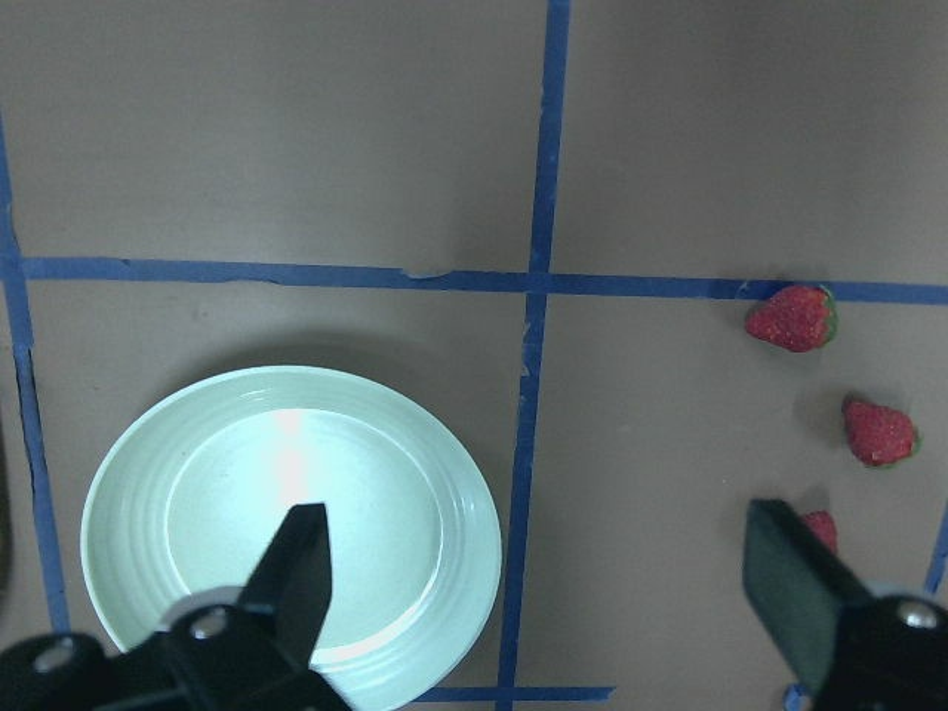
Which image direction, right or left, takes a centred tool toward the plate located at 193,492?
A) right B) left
B)
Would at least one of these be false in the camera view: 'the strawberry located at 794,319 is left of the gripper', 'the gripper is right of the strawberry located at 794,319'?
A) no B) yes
B)
